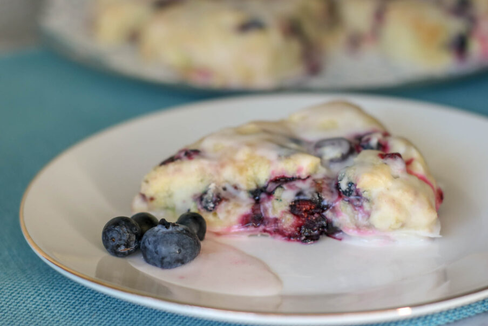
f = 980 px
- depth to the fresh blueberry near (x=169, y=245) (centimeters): 27
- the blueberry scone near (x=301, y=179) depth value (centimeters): 30
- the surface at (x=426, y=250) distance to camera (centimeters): 29
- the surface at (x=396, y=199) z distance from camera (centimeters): 29
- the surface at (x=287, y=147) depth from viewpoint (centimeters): 31
